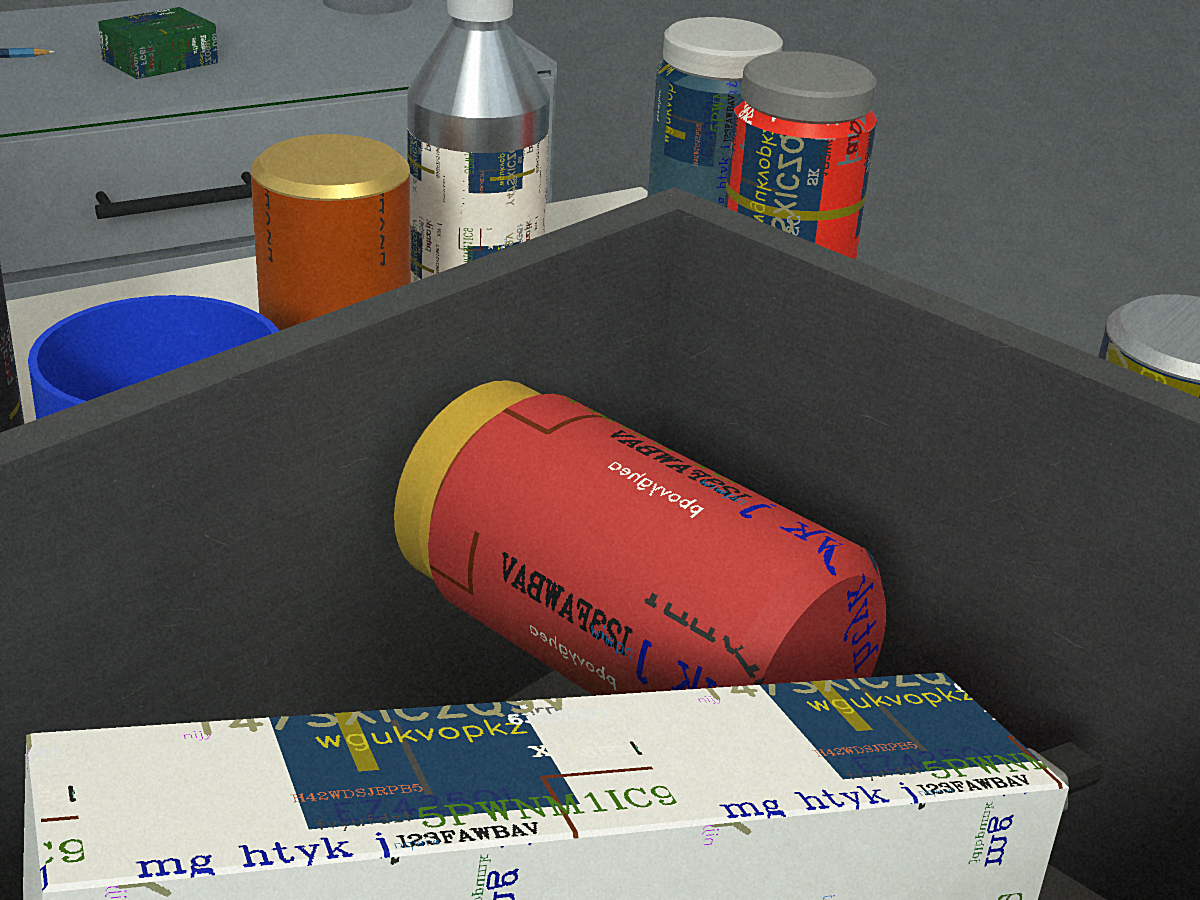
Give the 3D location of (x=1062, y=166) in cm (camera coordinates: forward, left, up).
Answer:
(288.2, -81.8, 50.1)

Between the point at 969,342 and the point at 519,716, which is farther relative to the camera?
the point at 969,342

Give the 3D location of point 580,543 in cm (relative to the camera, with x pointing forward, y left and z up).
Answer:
(42.2, 0.5, -2.4)

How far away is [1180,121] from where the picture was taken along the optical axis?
10.248ft

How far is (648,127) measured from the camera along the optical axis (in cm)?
293.8

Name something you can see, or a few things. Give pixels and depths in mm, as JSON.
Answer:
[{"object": "jar", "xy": [627, 553], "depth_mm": 414}]

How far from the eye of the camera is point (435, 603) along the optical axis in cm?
52.4

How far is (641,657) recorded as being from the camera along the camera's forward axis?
40.8 centimetres

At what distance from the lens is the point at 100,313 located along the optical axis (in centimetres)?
61.4

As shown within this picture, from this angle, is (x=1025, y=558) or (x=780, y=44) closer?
(x=1025, y=558)

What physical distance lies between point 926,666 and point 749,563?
151mm

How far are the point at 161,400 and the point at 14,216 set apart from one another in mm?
910

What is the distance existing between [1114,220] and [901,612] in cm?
232.1

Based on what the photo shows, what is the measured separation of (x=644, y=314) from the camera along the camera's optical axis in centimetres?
54.4

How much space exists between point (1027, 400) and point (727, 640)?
0.131 metres

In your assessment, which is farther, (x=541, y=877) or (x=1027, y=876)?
(x=1027, y=876)

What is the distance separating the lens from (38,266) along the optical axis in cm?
126.9

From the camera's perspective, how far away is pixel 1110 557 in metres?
0.464
